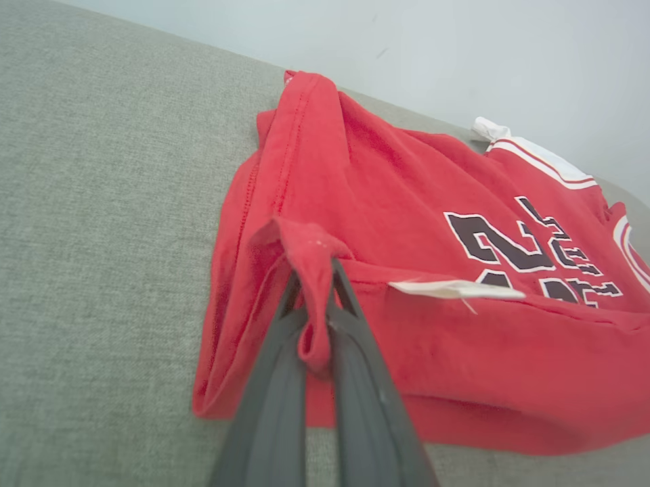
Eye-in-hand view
Q1. Is the spot at pixel 261,209 at a shallower depth than the spot at pixel 254,247?
A) No
B) Yes
A1. A) No

Q2. Does the spot at pixel 460,122 lie beyond 100 cm of the camera?
A) No
B) Yes
A2. A) No

Q3. The spot at pixel 644,281 and the spot at pixel 493,92: which one is nearer to the camera?
A) the spot at pixel 493,92
B) the spot at pixel 644,281
A3. B) the spot at pixel 644,281

